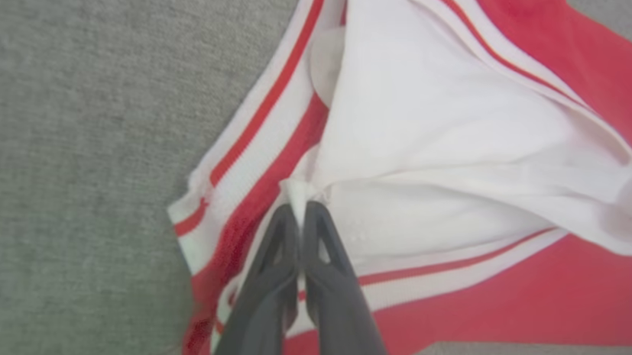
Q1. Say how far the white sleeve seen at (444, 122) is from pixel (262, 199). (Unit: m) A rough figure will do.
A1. 0.08

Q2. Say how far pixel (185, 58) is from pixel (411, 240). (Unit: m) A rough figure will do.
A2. 0.10

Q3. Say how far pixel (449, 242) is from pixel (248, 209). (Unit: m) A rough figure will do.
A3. 0.08

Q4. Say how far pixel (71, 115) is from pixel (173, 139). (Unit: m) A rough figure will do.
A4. 0.03

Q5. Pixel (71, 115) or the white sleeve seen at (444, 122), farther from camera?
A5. white sleeve seen at (444, 122)

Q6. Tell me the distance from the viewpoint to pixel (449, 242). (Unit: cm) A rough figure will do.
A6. 15

